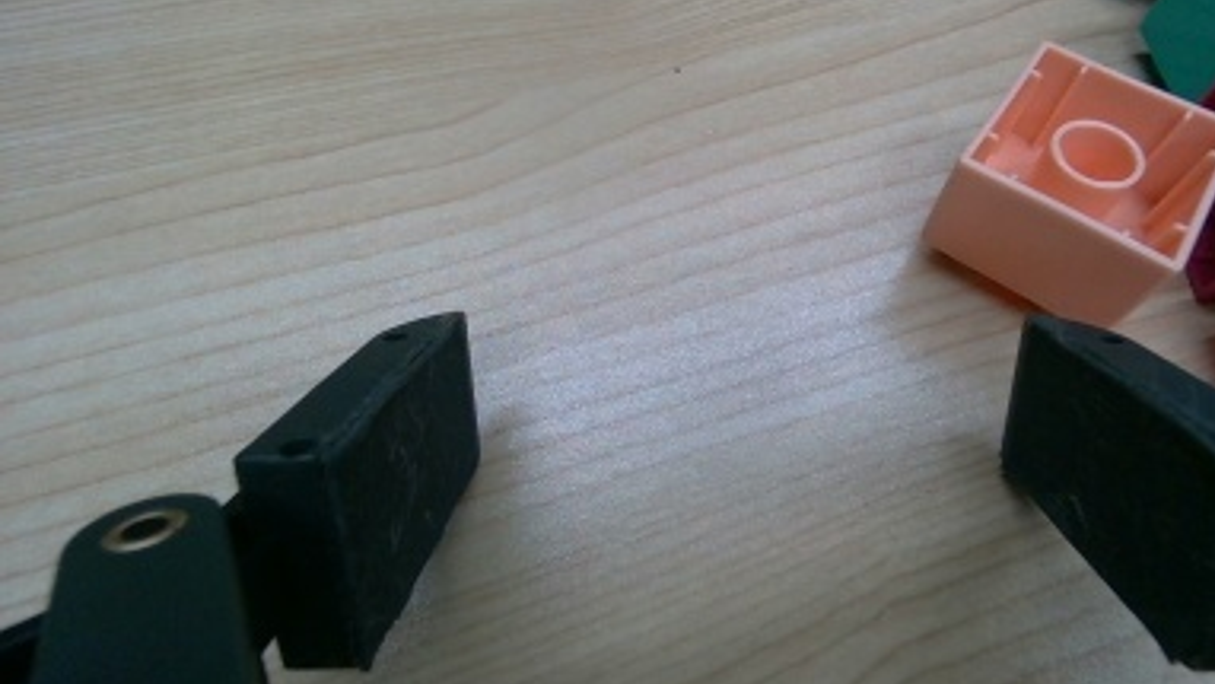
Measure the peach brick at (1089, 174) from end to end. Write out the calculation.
Real size: about 3.6 cm
Endpoints: (1029, 297), (1137, 80)
Size in pixels = sqrt((1137 - 1029)^2 + (297 - 80)^2) = 242 px
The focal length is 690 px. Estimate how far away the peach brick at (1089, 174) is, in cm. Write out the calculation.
Depth = focal length * real size / size in pixels = 690 * 3.6 / 242 = 10.3 cm
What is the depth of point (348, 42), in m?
0.144
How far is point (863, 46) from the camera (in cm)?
14.4
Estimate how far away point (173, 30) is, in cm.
14.6
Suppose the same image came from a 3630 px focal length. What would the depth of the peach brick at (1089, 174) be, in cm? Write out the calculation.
Depth = focal length * real size / size in pixels = 3630 * 3.6 / 242 = 54.0 cm
